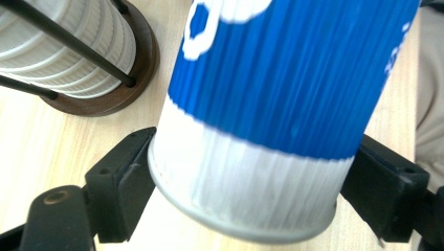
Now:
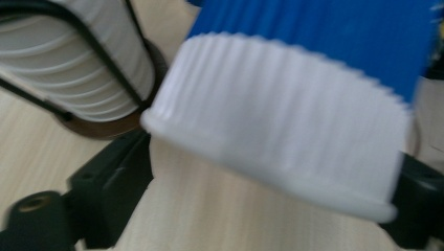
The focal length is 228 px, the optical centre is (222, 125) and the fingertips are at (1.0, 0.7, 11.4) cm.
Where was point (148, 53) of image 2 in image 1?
[128, 19]
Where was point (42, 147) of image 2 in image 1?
[35, 128]
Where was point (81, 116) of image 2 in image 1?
[65, 94]
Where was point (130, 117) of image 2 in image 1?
[116, 92]
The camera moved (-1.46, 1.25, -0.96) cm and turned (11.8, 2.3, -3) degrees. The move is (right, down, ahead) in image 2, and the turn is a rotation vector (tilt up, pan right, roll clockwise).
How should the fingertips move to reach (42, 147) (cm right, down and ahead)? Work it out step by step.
In image 1: (35, 128)
Lens distortion: small
With the camera's turn undone = (35, 128) rotated by (-11.8, -2.3, 3) degrees = (14, 166)
Shift in x = 14 - 42 = -28 px
Pixels from centre = 14 - 222 = -208 px
Depth = (focal length · move right - pixels from centre · move ahead) / shift = (228 · (-1.46) - (-208) · (-0.96)) / (-28) = (-332.88 - 199.68) / (-28) = -532.56 / (-28) = 19.0 cm
Right of the camera ≈ -15.2 cm
Down from the camera ≈ 1.9 cm
From the fingertips = (right, down, depth) - fingertips = (-15.2, 1.9, 19.0) - (1.0, 0.7, 11.4) = (-16.2, 1.2, 7.6) cm
Would closing now pinch that exact spot? no
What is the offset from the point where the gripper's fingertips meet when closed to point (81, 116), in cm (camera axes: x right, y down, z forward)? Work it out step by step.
In image 1: (65, 94)
Lens distortion: small
With the camera's turn undone = (65, 94) rotated by (-11.8, -2.3, 3) degrees = (54, 132)
Shift in x = 54 - 81 = -27 px
Pixels from centre = 54 - 222 = -168 px
Depth = (focal length · move right - pixels from centre · move ahead) / shift = (228 · (-1.46) - (-168) · (-0.96)) / (-27) = (-332.88 - 161.28) / (-27) = -494.16 / (-27) = 18.3 cm
Right of the camera = (x - centre x) · depth / focal length = (81 - 222) · 18.3 / 228 = -11.3 cm
Down from the camera = (y - centre y) · depth / focal length = (116 - 125) · 18.3 / 228 = -0.7 cm
From the fingertips = (right, down, depth) - fingertips = (-11.3, -0.7, 18.3) - (1.0, 0.7, 11.4) = (-12.3, -1.4, 6.9) cm
Would closing now pinch that exact spot? no
